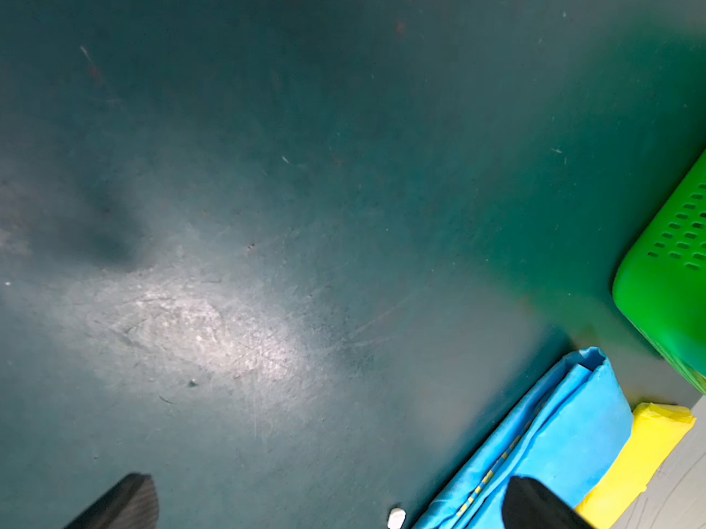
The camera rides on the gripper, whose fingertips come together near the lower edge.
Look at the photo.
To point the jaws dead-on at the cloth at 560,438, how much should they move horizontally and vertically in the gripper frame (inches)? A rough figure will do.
8 inches to the right; 6 inches down.
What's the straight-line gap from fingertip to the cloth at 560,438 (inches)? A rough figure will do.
12 inches.
